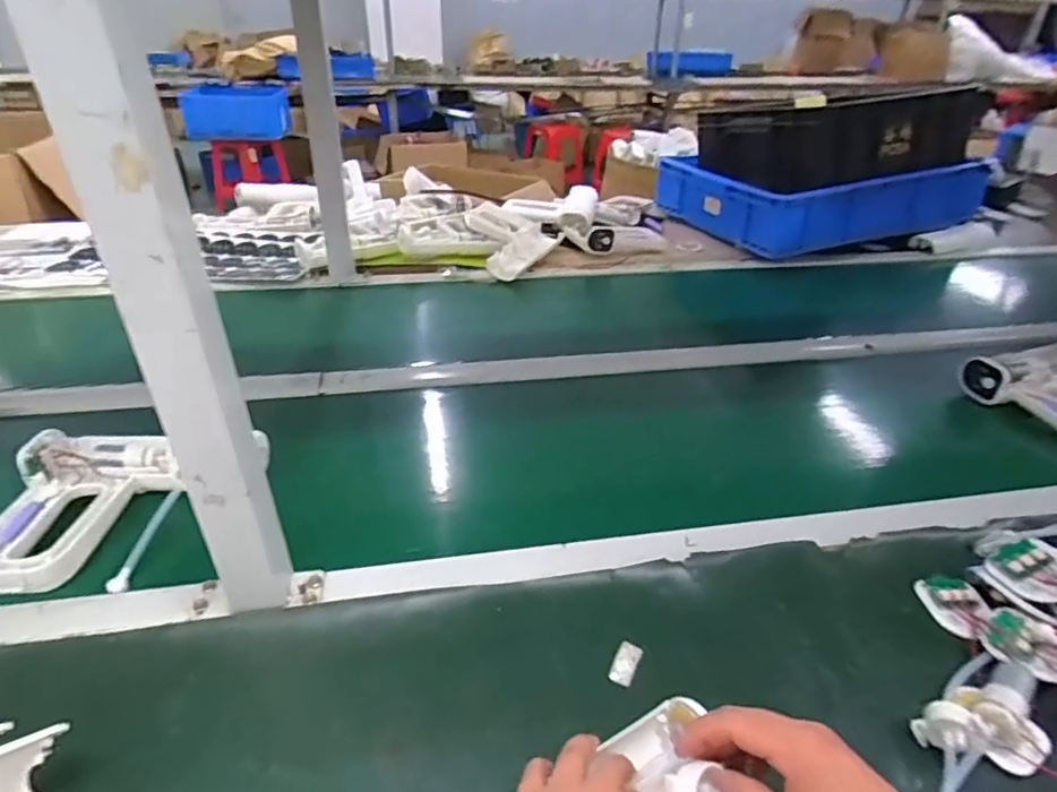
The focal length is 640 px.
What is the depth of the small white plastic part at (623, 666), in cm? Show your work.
Endpoints: (633, 643), (616, 684)
Physical size ≈ 3.3 cm
Size in the image = sqrt((633 - 616)^2 + (684 - 643)^2) = 44 px
Distance from the camera = focal length * physical size / size in the image = 640 * 3.3 / 44 = 48.0 cm
